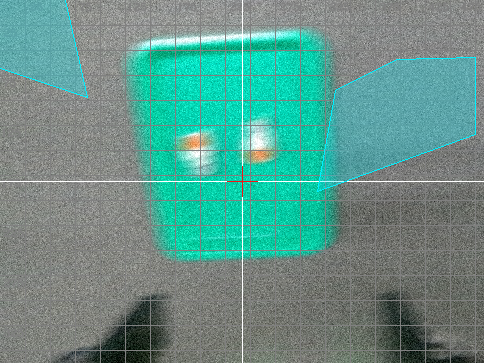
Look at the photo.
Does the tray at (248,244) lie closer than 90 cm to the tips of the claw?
Yes.
